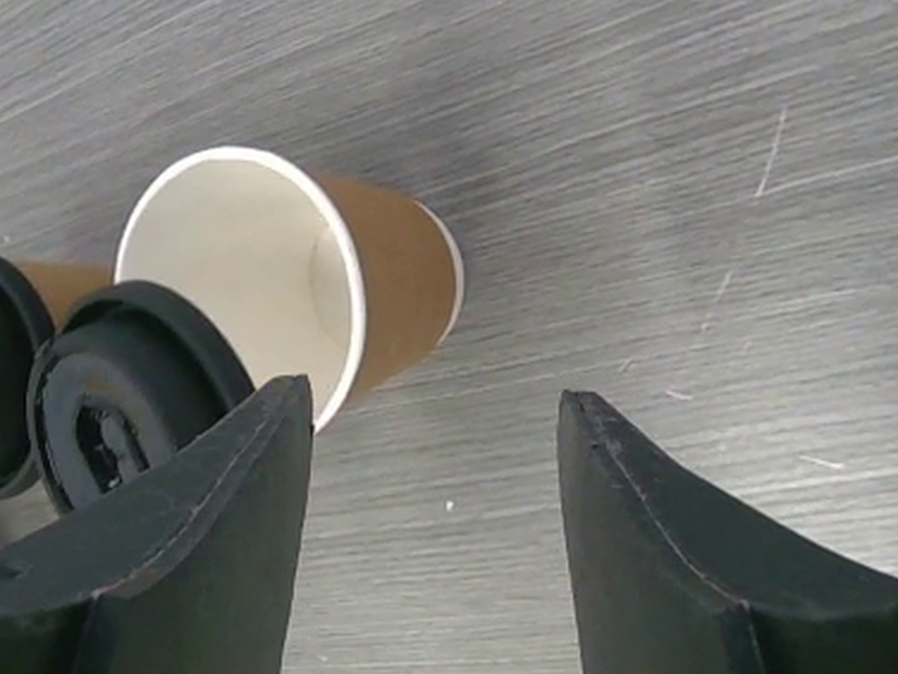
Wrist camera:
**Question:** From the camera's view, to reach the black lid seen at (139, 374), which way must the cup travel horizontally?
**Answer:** left

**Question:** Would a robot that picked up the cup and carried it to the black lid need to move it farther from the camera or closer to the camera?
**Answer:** closer

